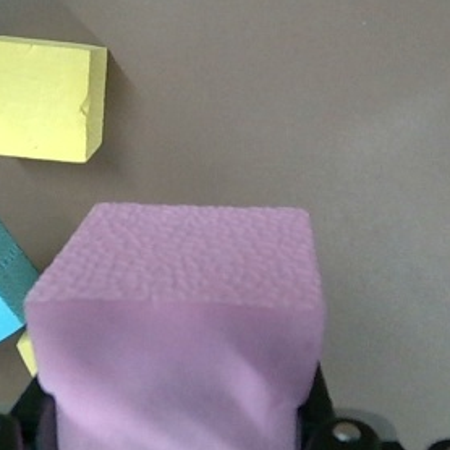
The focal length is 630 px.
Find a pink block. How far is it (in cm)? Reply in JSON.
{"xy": [177, 314], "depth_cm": 12.0}
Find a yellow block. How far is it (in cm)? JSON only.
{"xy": [33, 88], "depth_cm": 31.7}
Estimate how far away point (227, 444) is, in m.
0.126
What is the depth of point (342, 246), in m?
0.406
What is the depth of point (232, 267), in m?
0.134
